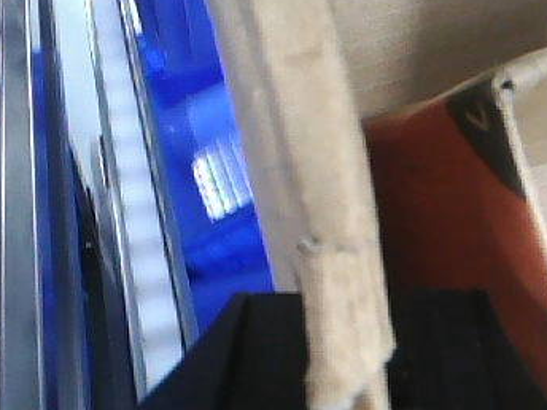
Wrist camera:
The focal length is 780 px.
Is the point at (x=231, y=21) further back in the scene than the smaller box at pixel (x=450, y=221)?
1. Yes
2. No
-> 2.
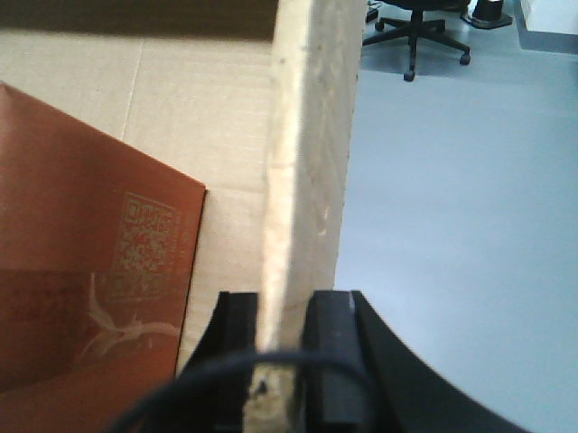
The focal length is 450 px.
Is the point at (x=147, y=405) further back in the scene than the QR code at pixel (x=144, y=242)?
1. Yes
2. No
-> 2.
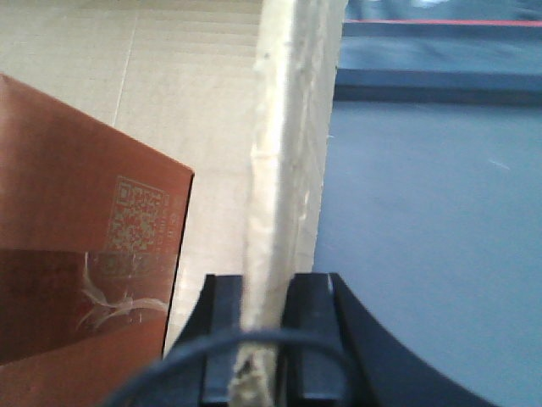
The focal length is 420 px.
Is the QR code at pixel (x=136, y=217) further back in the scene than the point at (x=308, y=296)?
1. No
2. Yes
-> 2.
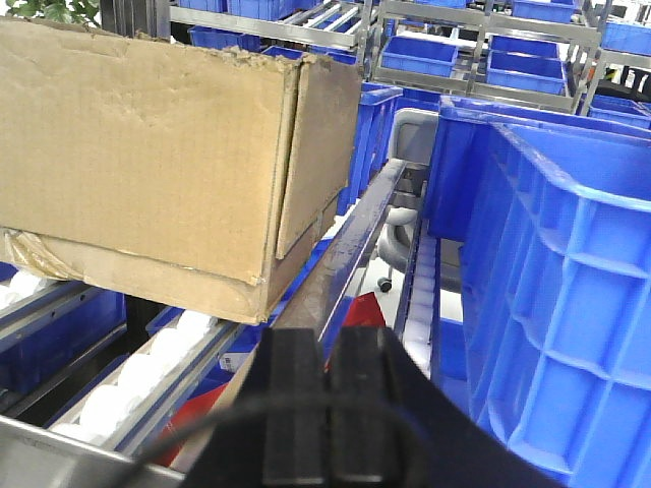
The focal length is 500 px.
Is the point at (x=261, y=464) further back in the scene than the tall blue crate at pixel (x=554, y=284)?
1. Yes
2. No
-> 2.
